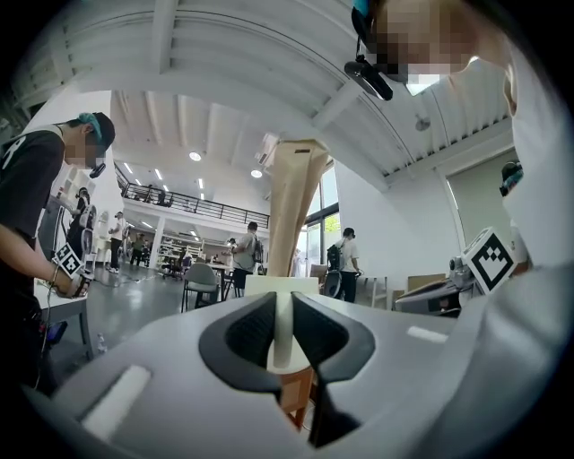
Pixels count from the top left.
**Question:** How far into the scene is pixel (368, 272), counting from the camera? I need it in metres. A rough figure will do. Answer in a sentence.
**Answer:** Looking through the camera, pixel (368, 272) is about 2.37 metres away.

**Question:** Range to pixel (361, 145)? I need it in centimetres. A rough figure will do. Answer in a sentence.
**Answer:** Measured from the camera, pixel (361, 145) is 170 centimetres away.

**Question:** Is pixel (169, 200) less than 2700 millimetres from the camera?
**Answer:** no

